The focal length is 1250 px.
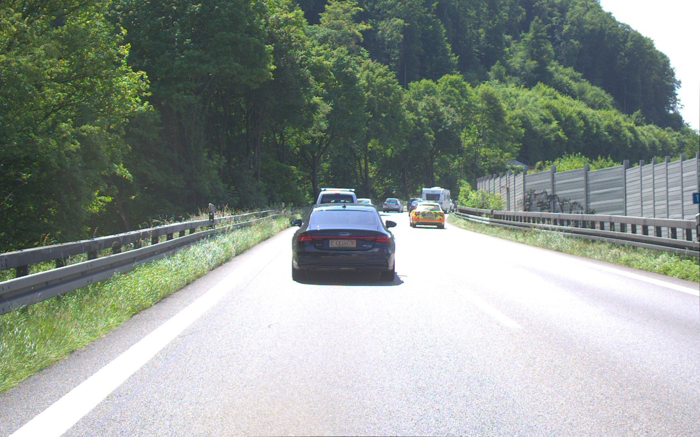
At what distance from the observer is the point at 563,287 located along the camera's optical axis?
73.6ft

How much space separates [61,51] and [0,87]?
74.2 inches

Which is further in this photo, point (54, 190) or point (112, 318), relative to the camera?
point (54, 190)

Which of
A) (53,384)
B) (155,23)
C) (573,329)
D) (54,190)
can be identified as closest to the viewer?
(53,384)

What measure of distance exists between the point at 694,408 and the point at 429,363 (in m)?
2.99

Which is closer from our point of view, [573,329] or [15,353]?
[15,353]

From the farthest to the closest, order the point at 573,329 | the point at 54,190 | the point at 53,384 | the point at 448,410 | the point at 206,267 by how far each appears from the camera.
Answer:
1. the point at 54,190
2. the point at 206,267
3. the point at 573,329
4. the point at 53,384
5. the point at 448,410

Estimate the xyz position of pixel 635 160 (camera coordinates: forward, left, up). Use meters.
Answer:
(53.55, -12.35, 2.27)

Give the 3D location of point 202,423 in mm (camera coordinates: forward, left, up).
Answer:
(8509, 989, -1419)

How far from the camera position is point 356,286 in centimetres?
2159

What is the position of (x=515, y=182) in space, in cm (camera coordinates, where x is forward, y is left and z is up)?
(7465, -1004, 190)

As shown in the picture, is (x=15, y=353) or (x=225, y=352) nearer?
(x=15, y=353)

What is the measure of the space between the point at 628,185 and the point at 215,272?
1327 inches

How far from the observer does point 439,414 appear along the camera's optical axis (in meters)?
9.06

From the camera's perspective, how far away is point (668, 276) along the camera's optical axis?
25.9 m

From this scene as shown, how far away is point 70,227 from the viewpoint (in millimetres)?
27338

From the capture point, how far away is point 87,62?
91.9ft

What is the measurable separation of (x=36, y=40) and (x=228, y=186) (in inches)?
1673

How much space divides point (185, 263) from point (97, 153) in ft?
25.2

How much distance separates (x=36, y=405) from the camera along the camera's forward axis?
9.20 m

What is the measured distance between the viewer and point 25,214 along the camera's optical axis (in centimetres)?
2676

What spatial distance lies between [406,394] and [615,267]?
19.8m

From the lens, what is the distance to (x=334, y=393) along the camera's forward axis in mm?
9753
